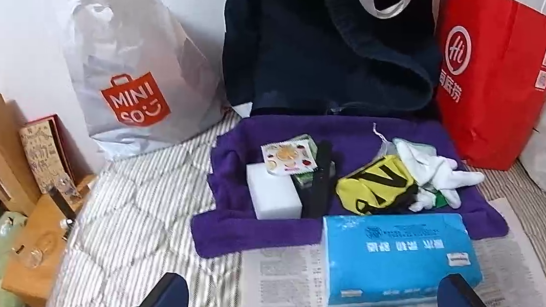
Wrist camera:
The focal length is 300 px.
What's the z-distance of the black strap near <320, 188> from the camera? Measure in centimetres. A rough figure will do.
38 cm

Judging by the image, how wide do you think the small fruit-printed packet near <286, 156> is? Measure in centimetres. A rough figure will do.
8 cm

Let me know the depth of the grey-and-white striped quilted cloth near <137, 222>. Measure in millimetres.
362 mm

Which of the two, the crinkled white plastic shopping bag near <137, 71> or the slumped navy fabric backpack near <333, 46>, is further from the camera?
the slumped navy fabric backpack

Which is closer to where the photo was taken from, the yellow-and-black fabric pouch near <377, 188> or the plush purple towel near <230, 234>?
the plush purple towel

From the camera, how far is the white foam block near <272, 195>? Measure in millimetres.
346 mm

